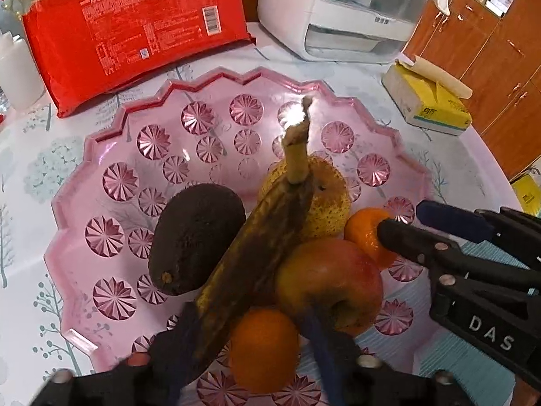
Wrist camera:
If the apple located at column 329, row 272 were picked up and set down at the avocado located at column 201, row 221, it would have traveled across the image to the left.
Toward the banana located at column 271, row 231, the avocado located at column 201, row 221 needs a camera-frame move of 0.04 metres right, 0.01 metres down and 0.02 metres back.
